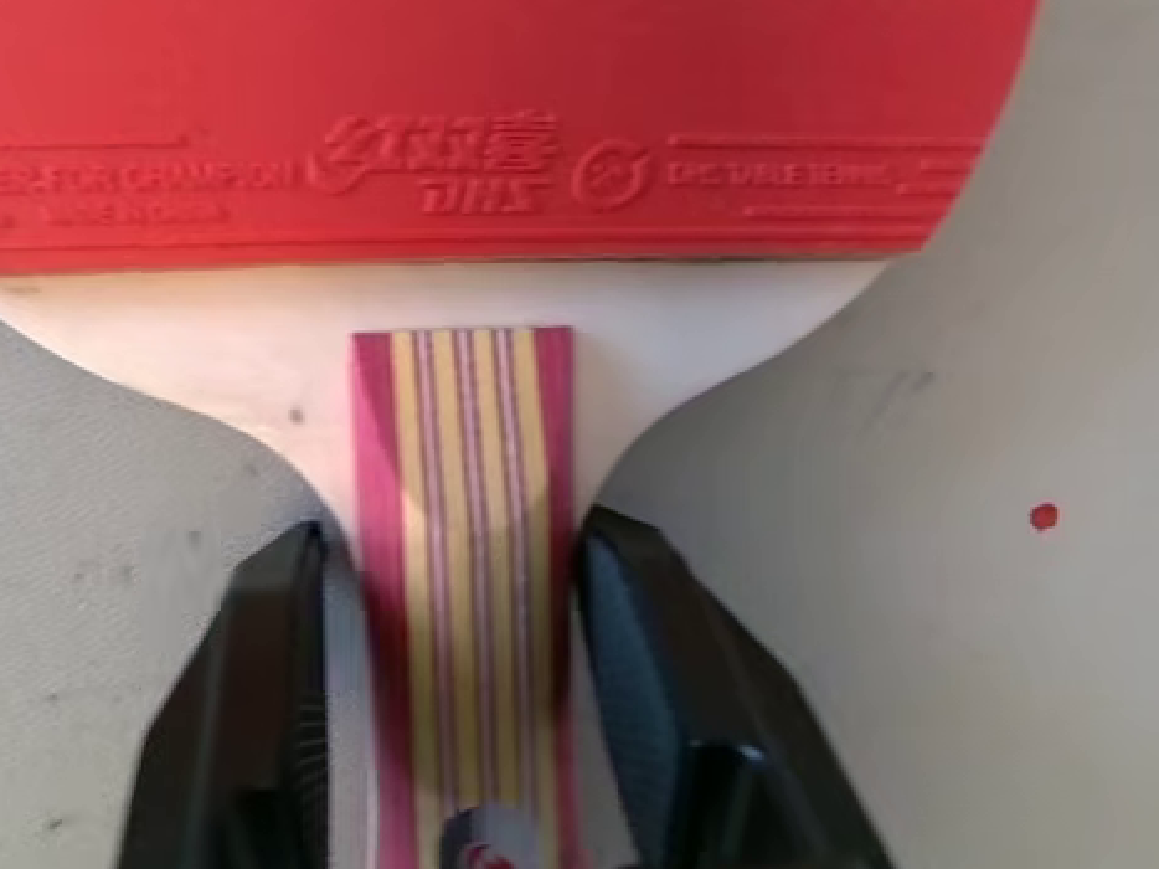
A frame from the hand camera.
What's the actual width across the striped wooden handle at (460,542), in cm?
2.4 centimeters
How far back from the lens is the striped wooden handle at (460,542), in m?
0.112 meters
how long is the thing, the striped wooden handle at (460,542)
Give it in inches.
2.3 inches
